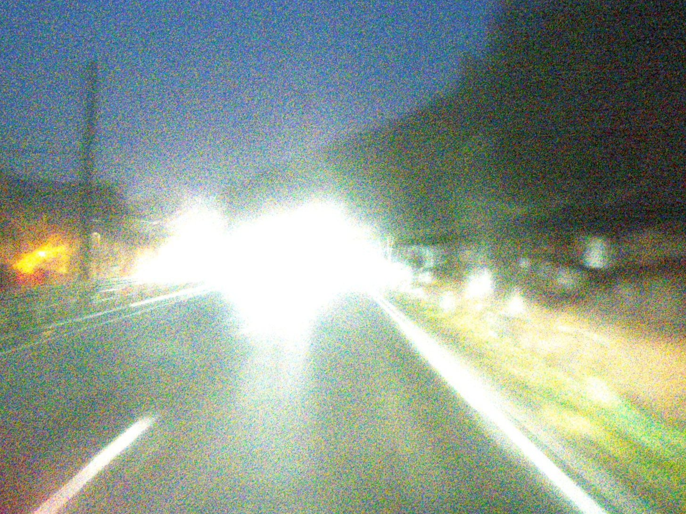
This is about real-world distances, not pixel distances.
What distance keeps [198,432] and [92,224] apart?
28.0 metres

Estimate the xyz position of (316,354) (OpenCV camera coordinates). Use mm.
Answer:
(-428, 1490, 12237)

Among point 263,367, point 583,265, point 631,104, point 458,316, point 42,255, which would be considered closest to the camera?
point 583,265

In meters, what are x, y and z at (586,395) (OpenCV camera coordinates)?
(2.51, 1.37, 7.82)

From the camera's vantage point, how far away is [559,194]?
937 inches

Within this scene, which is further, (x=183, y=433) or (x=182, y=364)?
(x=182, y=364)

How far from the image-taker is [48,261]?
27.8 m

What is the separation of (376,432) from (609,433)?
198cm

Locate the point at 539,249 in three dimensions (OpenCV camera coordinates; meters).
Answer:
(2.94, -0.11, 11.34)

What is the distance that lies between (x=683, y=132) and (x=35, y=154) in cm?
2651

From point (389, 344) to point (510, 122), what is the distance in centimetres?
2302

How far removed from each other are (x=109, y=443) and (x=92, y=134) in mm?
28639

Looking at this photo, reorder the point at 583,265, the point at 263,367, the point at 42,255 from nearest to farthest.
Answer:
the point at 583,265, the point at 263,367, the point at 42,255

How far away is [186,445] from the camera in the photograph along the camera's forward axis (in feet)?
20.4

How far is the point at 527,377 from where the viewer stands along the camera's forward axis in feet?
30.5

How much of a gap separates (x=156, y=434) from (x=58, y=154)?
28.7 metres

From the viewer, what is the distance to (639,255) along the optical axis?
750 centimetres

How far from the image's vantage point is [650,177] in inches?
685

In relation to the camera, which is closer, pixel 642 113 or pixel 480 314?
pixel 480 314

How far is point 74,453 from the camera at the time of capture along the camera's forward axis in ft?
19.4

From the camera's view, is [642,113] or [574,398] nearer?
[574,398]

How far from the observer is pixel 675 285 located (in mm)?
6694

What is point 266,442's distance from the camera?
654 centimetres
